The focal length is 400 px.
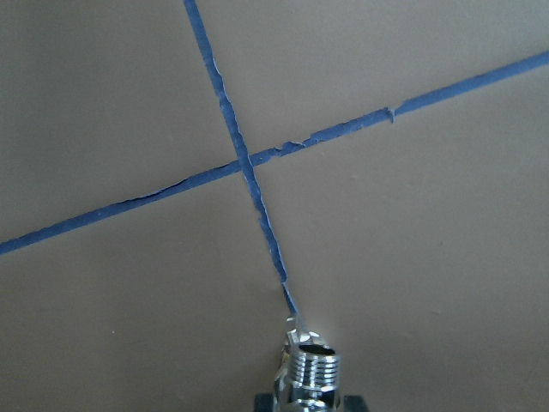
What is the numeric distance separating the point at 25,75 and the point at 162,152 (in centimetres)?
14.5

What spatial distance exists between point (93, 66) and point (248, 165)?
0.540 ft

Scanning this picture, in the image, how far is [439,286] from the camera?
319mm

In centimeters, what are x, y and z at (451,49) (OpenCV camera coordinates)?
(14.4, -12.6, 32.1)

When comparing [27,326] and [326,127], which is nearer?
[326,127]

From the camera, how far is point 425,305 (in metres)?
0.320

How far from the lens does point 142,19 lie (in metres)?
0.345

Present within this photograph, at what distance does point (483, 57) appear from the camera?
318 millimetres

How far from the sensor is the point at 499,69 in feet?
1.040

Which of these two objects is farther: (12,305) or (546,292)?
(12,305)

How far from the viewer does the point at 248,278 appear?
334 mm

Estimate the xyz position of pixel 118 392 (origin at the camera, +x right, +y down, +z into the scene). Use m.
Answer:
(-0.135, 0.164, 0.343)

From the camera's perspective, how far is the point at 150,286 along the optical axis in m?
0.342

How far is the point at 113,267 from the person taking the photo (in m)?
0.345

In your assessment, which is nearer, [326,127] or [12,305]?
[326,127]

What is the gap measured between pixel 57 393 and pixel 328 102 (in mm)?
346

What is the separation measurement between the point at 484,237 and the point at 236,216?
20.2cm

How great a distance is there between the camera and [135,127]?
0.345 metres

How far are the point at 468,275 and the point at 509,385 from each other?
92 millimetres

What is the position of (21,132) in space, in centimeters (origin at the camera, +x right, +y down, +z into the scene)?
(-22.8, -6.5, 35.4)

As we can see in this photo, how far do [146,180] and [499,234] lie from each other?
296 mm
